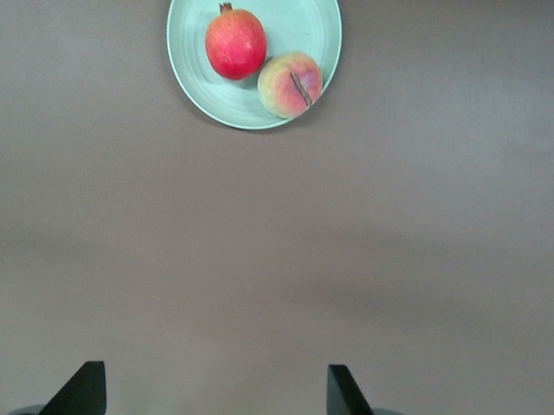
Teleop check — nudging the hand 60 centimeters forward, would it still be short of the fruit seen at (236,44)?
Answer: No.
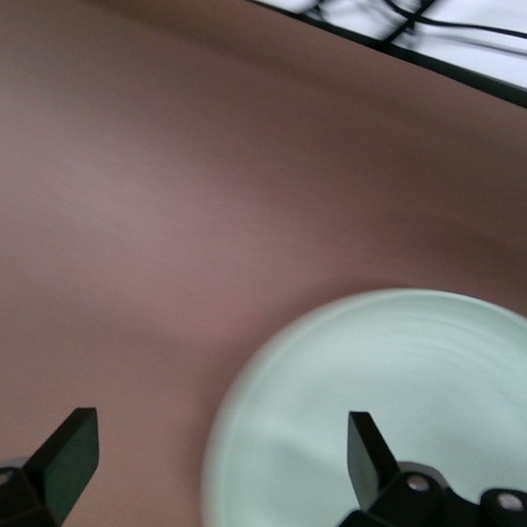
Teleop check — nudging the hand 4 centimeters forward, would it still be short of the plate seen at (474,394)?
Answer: Yes.
